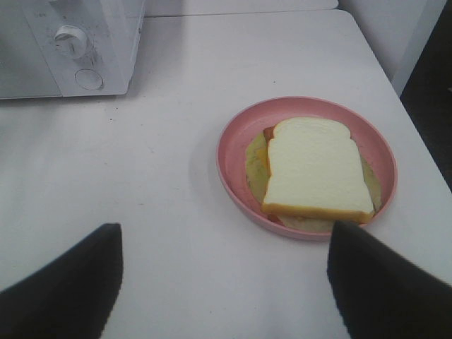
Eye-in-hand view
**How far should you strafe to line up with the pink plate at x=233, y=152? Measure in cm.**
1.6 cm to the right

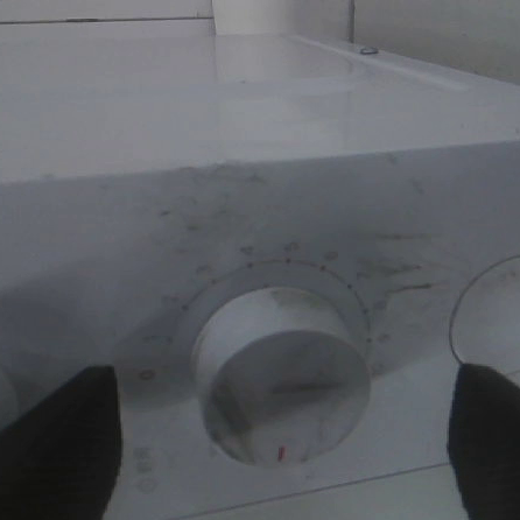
**How far should you strafe to line up with the round disc? Measure in cm.**
5.8 cm to the right

